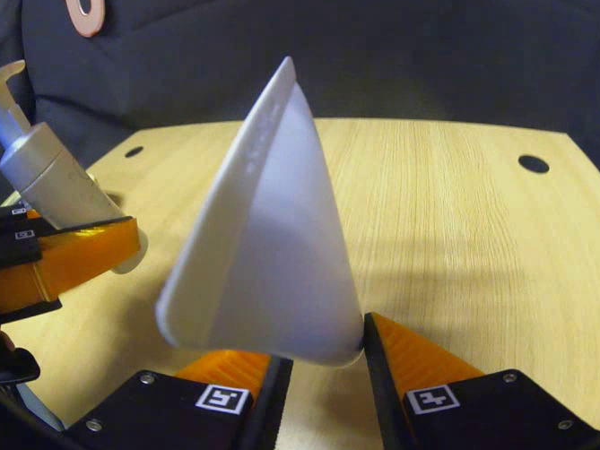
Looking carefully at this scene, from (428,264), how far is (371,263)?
0.058 meters

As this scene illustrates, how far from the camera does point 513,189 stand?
0.302 meters

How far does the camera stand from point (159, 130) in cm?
67.6

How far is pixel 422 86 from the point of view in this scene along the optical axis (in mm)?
390

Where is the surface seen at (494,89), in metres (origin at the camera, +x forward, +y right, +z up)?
(0.340, 0.315, 0.244)

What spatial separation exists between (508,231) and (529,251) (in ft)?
0.126

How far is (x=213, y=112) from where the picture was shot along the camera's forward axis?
579 millimetres

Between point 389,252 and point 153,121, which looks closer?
point 389,252

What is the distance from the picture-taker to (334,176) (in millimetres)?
394

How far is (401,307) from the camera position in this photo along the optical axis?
0.797 ft

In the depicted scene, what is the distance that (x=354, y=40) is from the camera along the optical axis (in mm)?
351

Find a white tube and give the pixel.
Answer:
[265,240]

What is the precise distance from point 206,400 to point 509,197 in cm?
38.3

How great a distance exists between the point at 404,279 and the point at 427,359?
0.176 metres

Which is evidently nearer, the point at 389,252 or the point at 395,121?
the point at 389,252

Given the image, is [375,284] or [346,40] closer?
[375,284]

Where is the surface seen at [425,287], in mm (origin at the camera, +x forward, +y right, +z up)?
(250, 117, -70)

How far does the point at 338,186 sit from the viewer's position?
1.242ft
